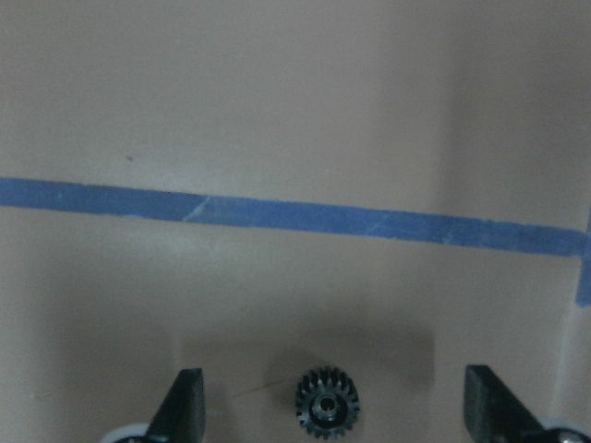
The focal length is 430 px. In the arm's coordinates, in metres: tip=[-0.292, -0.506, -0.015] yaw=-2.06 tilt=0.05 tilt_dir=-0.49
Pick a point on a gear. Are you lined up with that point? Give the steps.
Gear: at (328, 406)
Where the gripper would land: (331, 376)
Error right in the image ≈ -0.002 m
Error up in the image ≈ -0.007 m
Image right, in the arm's axes = (cos(yaw), sin(yaw)) = (cos(-2.06), sin(-2.06)) = (-0.470, -0.883)
Image up, in the arm's axes = (-sin(yaw), cos(yaw)) = (0.883, -0.470)
Move = error right × image right + error up × image up = -0.002 × (-0.470, -0.883) + (-0.007) × (0.883, -0.470) = (-0.005, 0.005) m
Target = tip + move = (-0.292, -0.506) + (-0.005, 0.005) = (-0.297, -0.501) m
Distance to move = √((-0.005)² + 0.005²) = 0.007 m
Lined up (within 0.02 m)? 0.007 < 0.02, so yes
